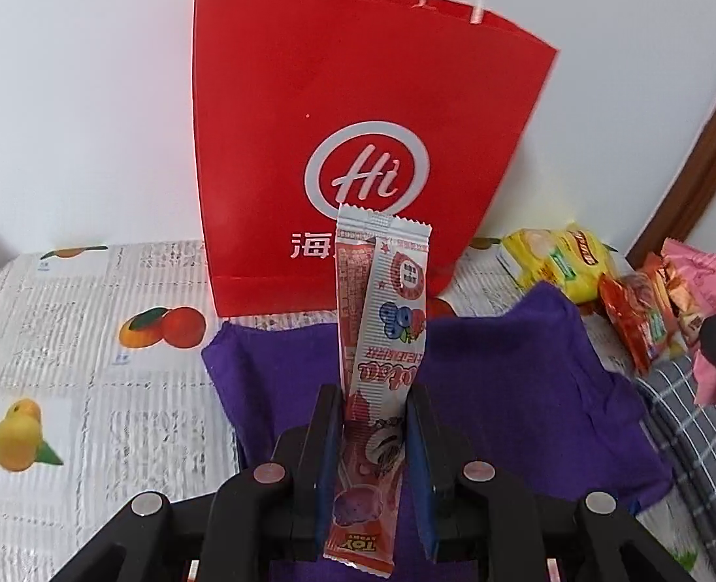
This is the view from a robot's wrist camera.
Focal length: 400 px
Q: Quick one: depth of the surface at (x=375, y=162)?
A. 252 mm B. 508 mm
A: A. 252 mm
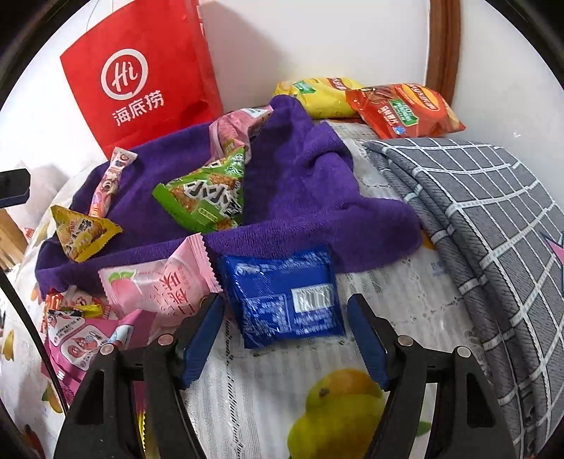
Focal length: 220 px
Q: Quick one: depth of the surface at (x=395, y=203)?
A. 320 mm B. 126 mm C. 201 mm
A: B. 126 mm
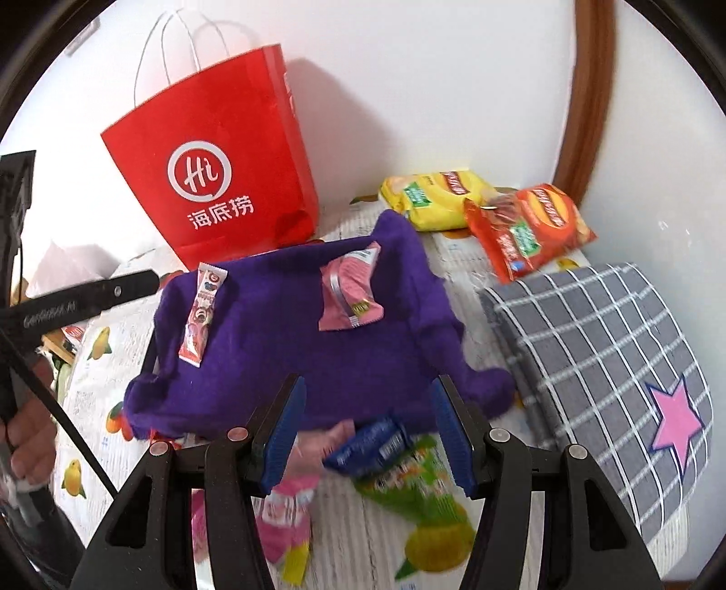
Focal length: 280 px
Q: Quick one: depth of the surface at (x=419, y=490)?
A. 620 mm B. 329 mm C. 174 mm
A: C. 174 mm
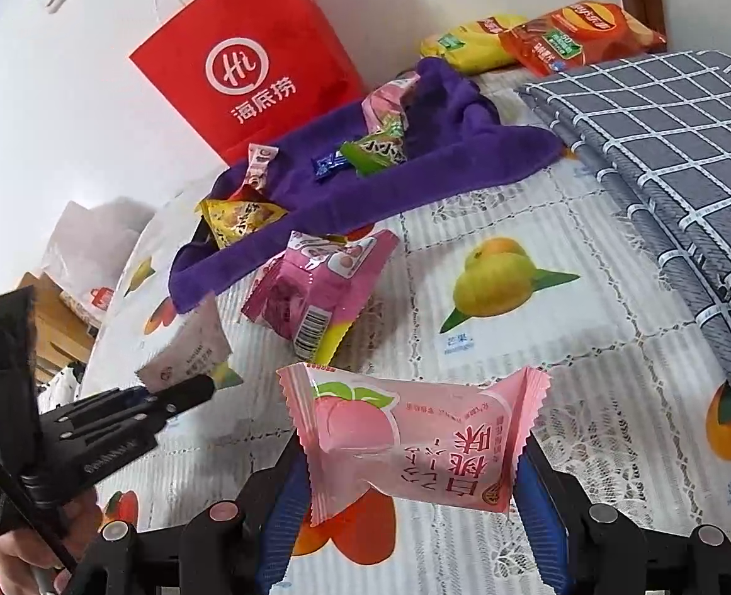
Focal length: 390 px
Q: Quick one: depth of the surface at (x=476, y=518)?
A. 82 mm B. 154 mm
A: B. 154 mm
